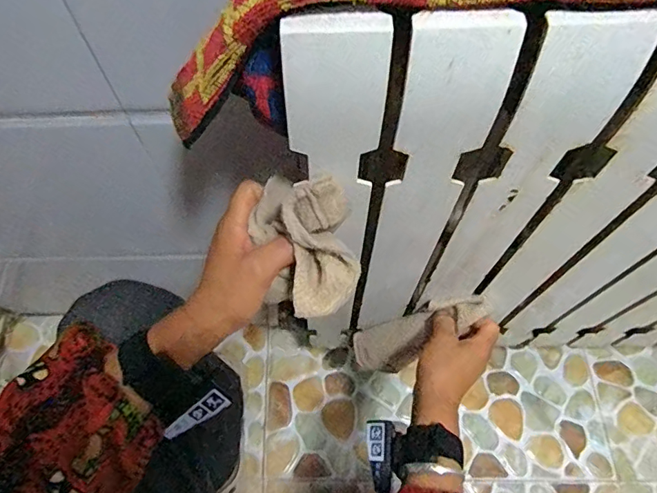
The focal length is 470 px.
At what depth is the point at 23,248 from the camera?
0.853 meters

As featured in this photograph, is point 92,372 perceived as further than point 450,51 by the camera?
Yes

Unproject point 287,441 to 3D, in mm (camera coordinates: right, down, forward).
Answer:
(-72, 340, 814)

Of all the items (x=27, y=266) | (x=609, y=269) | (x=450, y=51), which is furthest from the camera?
(x=27, y=266)

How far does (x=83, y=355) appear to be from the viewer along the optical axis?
345mm

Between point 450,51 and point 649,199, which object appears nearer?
point 450,51

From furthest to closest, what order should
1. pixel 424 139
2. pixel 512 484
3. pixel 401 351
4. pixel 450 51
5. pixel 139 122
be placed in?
pixel 512 484
pixel 401 351
pixel 139 122
pixel 424 139
pixel 450 51

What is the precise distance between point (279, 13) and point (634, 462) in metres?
0.916

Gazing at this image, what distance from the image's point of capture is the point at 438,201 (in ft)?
1.227

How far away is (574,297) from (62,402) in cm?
54.6

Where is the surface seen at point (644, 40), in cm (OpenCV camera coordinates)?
(16.5, -10.8, 25.4)

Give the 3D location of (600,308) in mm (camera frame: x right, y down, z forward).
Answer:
(340, 77, 607)

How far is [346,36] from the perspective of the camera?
24.7 centimetres

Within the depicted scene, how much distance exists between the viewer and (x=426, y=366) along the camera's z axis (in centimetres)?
50.6

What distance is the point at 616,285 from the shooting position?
0.543 metres

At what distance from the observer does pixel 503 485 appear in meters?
0.789

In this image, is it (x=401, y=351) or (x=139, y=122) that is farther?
(x=401, y=351)

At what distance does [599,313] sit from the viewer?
0.625 metres

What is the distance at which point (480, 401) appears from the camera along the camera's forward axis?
2.797 feet

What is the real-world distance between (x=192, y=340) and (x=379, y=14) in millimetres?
263

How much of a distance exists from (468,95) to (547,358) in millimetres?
742

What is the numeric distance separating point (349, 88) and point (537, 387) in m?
0.771

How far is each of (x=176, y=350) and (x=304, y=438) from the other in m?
0.525
